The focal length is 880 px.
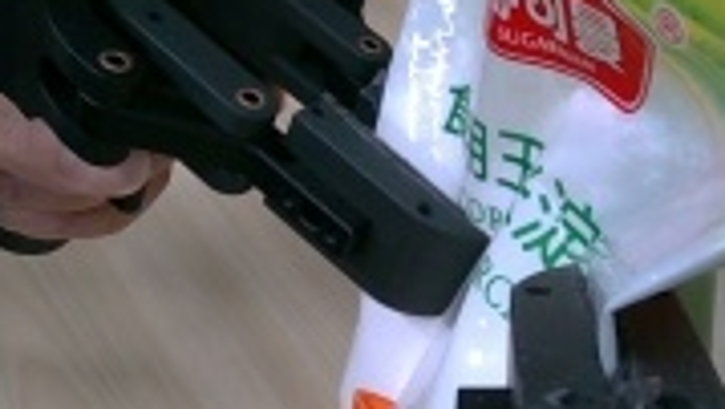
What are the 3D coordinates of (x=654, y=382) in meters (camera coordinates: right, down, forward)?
(0.027, 0.016, 0.077)

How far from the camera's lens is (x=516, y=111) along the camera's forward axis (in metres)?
0.119

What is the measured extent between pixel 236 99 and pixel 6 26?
0.046m

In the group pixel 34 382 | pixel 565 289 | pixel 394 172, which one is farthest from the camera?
pixel 34 382

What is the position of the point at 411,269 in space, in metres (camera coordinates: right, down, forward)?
(0.009, 0.011, 0.150)

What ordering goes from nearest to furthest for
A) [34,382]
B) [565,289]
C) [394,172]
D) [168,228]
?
[565,289], [394,172], [34,382], [168,228]

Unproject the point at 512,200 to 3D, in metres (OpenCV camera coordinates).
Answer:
(0.022, -0.001, 0.124)

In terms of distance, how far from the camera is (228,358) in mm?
279

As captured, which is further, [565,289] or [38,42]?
[38,42]

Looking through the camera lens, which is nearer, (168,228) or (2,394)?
(2,394)

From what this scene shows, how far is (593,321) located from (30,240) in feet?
0.637

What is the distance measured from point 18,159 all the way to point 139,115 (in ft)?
0.148

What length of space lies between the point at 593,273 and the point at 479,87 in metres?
0.038

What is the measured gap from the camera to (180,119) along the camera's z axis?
16.2cm

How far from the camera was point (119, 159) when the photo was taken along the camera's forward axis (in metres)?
0.171

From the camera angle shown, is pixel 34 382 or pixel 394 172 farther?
pixel 34 382

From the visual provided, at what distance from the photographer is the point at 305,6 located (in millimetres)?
189

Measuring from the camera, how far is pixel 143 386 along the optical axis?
281 mm

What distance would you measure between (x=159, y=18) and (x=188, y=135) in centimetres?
2.4

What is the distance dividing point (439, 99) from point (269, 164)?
33 mm

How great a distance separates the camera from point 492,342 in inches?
4.94

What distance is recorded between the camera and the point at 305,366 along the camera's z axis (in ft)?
0.878

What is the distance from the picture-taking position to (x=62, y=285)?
1.067 feet
